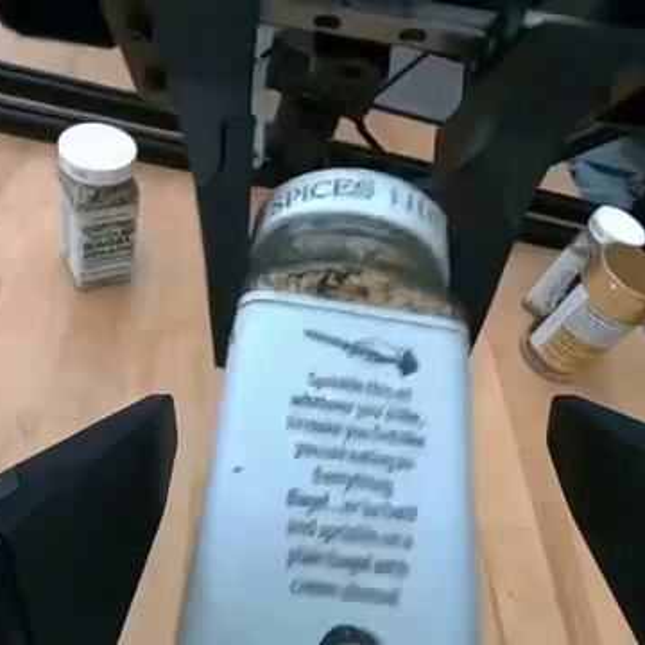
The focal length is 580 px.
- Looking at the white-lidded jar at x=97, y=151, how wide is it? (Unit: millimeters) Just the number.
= 47
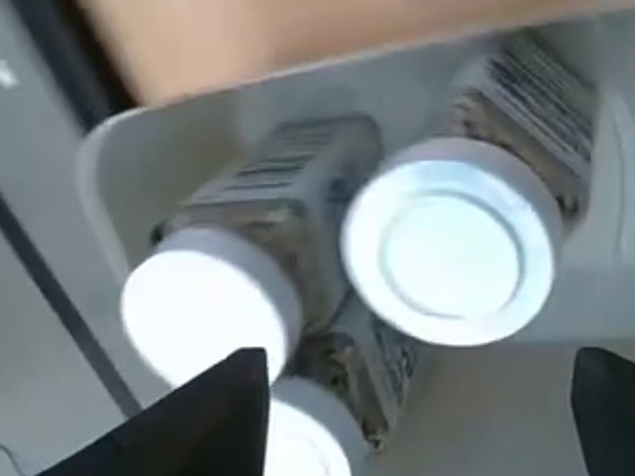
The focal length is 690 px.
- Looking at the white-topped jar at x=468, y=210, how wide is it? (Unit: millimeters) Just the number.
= 37
